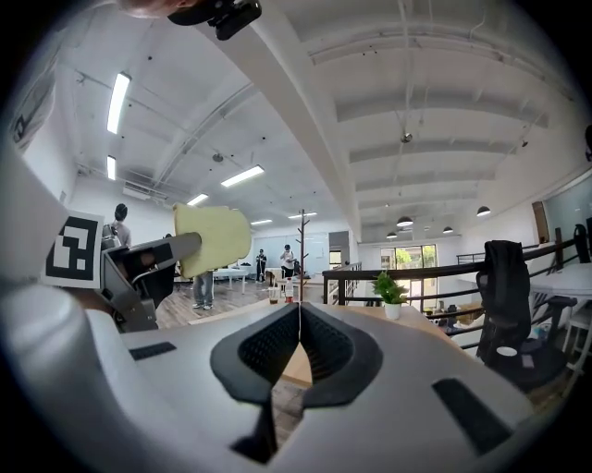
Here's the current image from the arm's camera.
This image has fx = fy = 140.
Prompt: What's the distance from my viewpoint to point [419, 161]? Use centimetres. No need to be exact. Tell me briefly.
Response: The estimated depth of point [419, 161] from the camera is 291 cm.

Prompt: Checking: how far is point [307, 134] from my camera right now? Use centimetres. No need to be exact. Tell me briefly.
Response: The depth of point [307, 134] is 103 cm.

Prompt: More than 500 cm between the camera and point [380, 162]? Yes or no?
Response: No.

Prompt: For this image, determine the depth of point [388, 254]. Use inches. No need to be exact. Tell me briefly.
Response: Point [388, 254] has a depth from the camera of 244 in.

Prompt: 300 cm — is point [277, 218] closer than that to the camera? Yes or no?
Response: No.

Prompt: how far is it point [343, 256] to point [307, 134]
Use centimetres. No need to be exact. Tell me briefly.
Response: As the crow flies, point [343, 256] to point [307, 134] is 542 cm.

